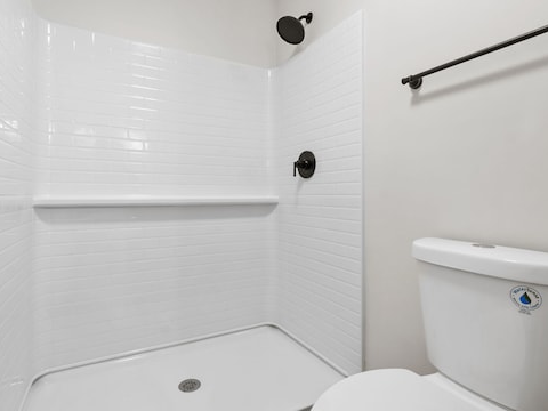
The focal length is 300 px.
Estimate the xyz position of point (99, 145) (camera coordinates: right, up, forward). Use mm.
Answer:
(-862, 294, 1417)

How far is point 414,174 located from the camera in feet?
3.68

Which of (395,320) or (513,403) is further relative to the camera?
(395,320)

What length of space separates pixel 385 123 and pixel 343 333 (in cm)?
94

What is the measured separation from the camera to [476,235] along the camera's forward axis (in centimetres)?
94

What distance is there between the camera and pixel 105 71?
1.43 meters

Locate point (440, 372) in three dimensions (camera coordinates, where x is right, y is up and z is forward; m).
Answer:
(0.47, -0.48, 0.90)

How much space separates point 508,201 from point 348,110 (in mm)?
716

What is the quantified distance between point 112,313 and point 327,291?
3.54 ft

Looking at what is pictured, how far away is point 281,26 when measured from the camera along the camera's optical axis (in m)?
1.55

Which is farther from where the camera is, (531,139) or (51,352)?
(51,352)

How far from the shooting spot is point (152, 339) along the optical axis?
1.55 metres

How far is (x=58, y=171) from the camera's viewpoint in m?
1.34

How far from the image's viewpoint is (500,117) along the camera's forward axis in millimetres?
892

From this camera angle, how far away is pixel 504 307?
2.46 feet

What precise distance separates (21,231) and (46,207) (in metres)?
0.24

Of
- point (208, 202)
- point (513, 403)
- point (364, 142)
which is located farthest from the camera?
point (208, 202)

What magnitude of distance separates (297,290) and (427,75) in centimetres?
119

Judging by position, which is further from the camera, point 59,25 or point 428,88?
point 59,25

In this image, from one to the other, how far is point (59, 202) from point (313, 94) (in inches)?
52.4

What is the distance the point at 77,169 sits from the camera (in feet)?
4.51

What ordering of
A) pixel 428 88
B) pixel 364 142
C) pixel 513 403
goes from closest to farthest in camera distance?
pixel 513 403, pixel 428 88, pixel 364 142

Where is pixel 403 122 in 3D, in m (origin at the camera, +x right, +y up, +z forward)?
(0.47, 0.31, 1.16)
